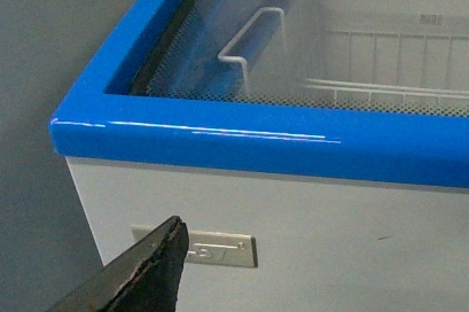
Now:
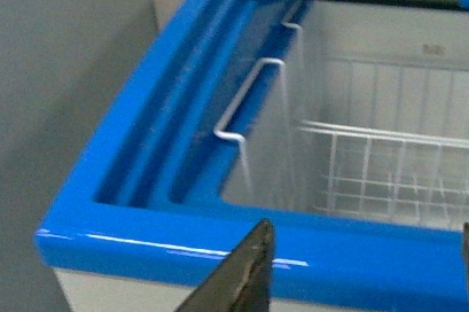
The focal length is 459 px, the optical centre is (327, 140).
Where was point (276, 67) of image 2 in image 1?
[277, 15]
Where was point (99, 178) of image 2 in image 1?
[108, 76]
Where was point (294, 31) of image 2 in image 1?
out of view
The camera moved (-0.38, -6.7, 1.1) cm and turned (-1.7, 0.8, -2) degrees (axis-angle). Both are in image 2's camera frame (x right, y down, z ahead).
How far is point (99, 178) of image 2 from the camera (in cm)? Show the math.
In image 1: (108, 76)
Lens distortion: small
Corrected for the turn = (108, 76) rotated by (1.7, -0.8, 2) degrees = (102, 54)
Disparity in y = 54 - 178 = -124 px
Pixels from centre = 54 - 140 = -86 px
Depth = (focal length · move down - pixels from centre · move ahead) / disparity = (459 · (-6.7) - (-86) · 1.1) / (-124) = (-3075.3 - (-94.6)) / (-124) = -2980.7 / (-124) = 24.0 cm
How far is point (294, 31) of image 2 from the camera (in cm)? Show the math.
In image 1: out of view, so can't triangulate
Estimated depth ≈ 52.5 cm
